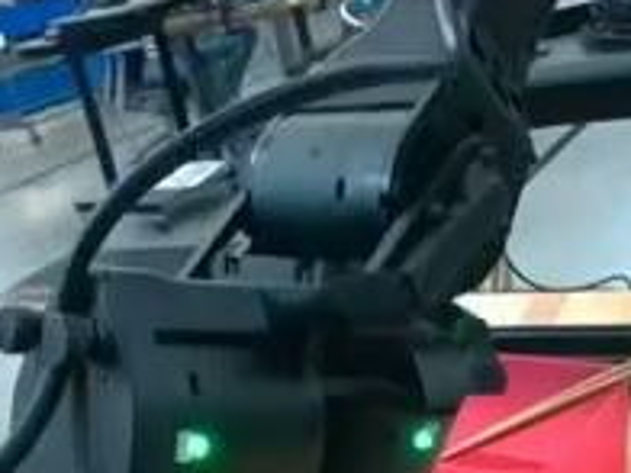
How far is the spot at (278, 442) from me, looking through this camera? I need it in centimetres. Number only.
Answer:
26.9
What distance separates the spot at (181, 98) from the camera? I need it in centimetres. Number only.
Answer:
495.0
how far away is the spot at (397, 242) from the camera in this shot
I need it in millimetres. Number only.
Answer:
281
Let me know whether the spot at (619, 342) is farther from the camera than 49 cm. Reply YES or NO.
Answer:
YES
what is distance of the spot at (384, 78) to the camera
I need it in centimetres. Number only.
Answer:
31.2
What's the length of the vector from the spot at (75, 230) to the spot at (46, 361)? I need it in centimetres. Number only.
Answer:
465.5
